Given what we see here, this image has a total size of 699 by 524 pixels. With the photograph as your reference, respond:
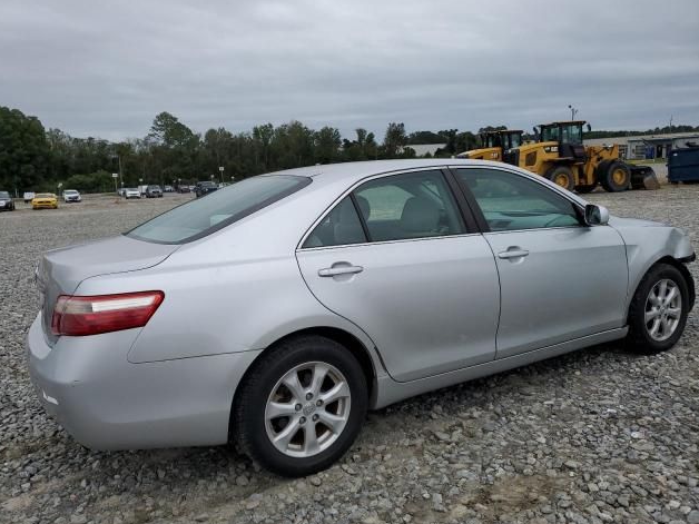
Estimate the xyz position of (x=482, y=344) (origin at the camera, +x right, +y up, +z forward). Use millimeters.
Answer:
(757, -469, 3363)

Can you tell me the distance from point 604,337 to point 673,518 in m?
1.65

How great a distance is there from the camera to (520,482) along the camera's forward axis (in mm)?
2800

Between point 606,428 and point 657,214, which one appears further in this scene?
point 657,214

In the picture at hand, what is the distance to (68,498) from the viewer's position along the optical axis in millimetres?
2841

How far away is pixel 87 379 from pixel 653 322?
3750mm

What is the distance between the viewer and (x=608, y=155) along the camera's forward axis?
2451cm

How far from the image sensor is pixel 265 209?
2.95 m

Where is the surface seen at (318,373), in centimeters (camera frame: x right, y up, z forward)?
(-15, -53, 281)

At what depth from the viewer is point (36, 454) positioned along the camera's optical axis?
10.8 ft

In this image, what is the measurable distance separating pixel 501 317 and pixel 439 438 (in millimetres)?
770

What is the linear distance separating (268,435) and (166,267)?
35.2 inches

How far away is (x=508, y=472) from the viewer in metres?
2.89

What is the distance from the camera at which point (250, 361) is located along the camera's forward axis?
2.62m

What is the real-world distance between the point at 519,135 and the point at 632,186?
568 centimetres

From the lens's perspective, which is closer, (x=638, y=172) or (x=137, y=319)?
(x=137, y=319)

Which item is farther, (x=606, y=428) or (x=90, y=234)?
(x=90, y=234)

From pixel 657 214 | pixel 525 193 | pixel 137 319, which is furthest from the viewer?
pixel 657 214

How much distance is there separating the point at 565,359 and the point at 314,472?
7.60 ft

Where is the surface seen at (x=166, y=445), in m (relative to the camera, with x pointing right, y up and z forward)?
(-0.81, -0.81, 2.60)

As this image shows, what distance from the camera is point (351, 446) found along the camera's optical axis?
122 inches

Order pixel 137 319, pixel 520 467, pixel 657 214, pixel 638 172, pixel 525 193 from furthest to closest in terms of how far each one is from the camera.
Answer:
pixel 638 172 > pixel 657 214 > pixel 525 193 > pixel 520 467 > pixel 137 319

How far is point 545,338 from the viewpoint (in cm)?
364
